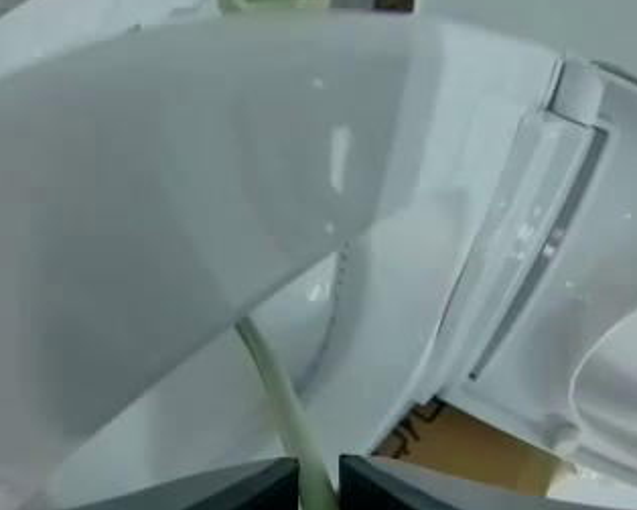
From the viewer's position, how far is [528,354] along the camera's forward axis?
0.907 feet

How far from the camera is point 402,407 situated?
0.965 ft

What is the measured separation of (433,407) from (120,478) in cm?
39.1

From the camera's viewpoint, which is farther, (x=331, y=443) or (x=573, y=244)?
(x=331, y=443)

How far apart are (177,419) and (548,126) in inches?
14.90

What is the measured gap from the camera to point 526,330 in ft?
0.878

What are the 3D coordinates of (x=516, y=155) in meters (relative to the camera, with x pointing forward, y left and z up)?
(0.160, -0.113, 0.061)

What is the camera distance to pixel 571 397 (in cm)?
23.8

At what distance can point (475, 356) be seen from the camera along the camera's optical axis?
1.007 feet

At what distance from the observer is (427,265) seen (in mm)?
225

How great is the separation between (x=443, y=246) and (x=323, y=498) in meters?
0.170

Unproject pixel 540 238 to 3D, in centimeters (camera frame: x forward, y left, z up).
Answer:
(21.6, -17.6, 1.8)

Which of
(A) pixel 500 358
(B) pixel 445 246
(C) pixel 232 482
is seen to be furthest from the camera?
(A) pixel 500 358

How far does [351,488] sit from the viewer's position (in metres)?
0.084

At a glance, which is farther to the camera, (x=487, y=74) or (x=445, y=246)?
(x=445, y=246)

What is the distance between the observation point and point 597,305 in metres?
0.202

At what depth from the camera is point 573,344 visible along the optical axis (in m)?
0.225

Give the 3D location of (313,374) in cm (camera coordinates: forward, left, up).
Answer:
(33.8, 0.6, -13.8)

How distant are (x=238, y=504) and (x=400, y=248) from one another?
0.667 feet

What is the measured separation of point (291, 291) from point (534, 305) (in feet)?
0.796

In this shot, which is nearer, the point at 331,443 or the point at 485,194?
the point at 485,194

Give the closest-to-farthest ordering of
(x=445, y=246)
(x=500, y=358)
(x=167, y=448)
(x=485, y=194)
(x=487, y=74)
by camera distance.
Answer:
(x=487, y=74) → (x=485, y=194) → (x=445, y=246) → (x=167, y=448) → (x=500, y=358)

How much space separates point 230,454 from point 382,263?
23.9 cm
